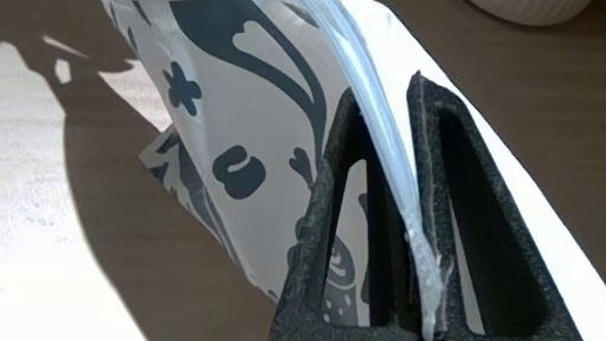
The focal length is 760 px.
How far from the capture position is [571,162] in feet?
1.13

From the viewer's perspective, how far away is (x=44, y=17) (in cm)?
32.7

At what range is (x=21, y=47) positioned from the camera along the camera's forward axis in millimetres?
316

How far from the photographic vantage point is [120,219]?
0.28m

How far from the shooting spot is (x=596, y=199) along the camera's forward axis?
13.25 inches

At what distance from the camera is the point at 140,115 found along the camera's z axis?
0.31m

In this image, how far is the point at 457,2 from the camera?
1.274 feet

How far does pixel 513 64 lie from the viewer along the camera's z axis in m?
0.37

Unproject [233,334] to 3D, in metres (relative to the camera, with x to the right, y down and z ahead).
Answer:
(-0.023, 0.056, 0.268)

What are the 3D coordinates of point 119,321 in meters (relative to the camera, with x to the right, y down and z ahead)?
(-0.061, 0.050, 0.263)

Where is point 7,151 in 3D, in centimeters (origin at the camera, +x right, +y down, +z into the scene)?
(-11.0, -0.8, 28.9)

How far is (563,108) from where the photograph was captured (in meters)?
0.36
